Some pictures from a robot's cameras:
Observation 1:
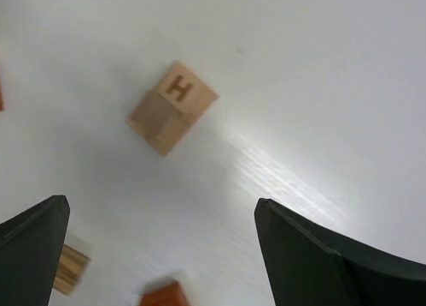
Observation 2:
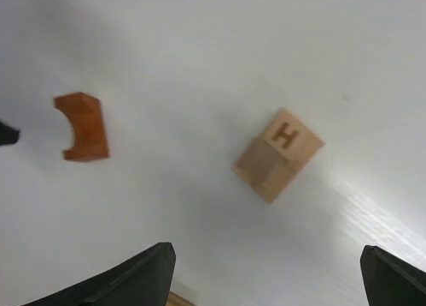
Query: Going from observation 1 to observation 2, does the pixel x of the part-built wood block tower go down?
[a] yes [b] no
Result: [b] no
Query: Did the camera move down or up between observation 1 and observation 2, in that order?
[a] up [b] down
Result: [a] up
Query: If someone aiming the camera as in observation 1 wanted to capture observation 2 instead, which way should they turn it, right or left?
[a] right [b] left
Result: [b] left
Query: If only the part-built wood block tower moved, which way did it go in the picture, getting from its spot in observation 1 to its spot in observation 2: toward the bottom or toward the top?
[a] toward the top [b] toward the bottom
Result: [b] toward the bottom
